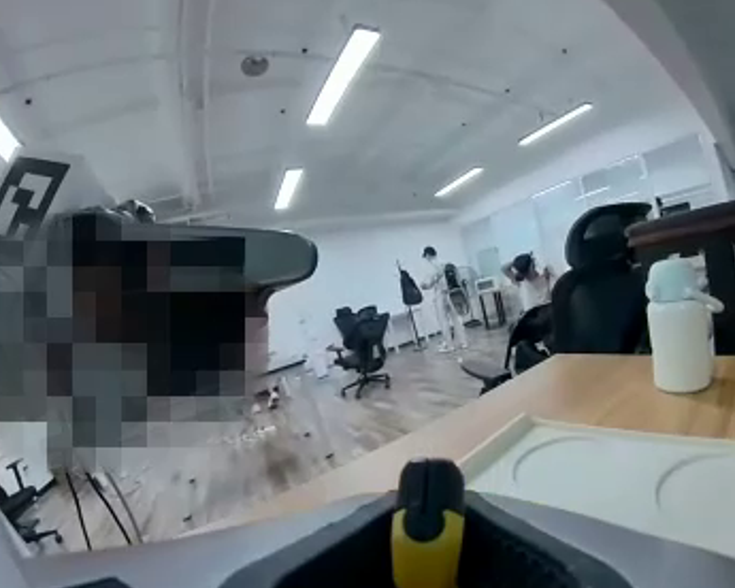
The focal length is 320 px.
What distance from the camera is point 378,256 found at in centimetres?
594.1

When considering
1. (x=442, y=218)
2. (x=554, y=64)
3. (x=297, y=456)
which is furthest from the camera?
(x=442, y=218)

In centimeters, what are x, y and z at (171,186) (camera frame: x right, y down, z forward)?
(-261.7, -144.0, 407.4)

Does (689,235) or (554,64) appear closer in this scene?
(689,235)

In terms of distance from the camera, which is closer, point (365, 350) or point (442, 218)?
point (365, 350)

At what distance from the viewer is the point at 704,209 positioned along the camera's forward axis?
0.388 meters

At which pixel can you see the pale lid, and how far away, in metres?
(680, 499), 0.098 metres

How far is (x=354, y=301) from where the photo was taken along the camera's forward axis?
18.906 ft

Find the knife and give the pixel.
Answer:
(427, 559)

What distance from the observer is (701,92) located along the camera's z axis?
1.551m

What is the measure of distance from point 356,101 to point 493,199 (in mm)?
2925

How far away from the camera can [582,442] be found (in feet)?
0.625

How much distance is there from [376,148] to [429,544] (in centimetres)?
522.9

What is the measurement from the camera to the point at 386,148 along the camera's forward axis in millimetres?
4834

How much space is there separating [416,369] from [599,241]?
11.974ft

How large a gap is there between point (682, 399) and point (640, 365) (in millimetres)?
166

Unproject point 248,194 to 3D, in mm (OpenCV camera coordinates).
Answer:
(-1934, -1592, 5169)

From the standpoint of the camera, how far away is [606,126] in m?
3.704

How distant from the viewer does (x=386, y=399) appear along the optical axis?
3251 mm
